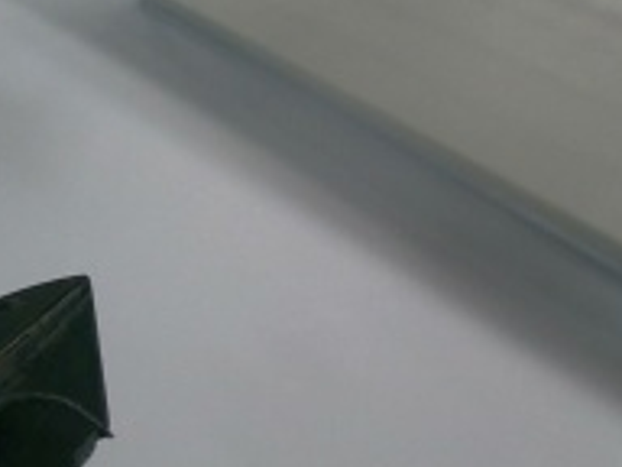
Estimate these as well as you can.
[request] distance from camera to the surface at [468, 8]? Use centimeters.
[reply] 34.1 centimeters
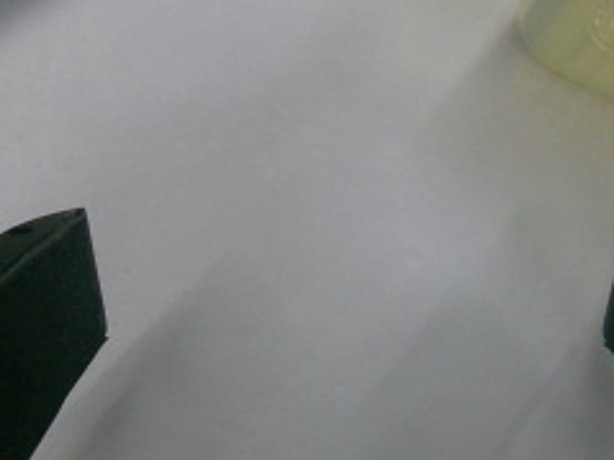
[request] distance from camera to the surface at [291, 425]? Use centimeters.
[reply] 10.8 centimeters
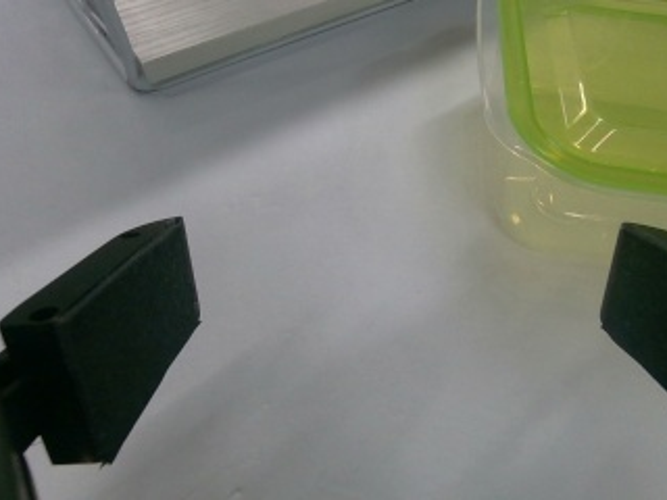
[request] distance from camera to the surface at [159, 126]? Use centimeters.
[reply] 17.4 centimeters
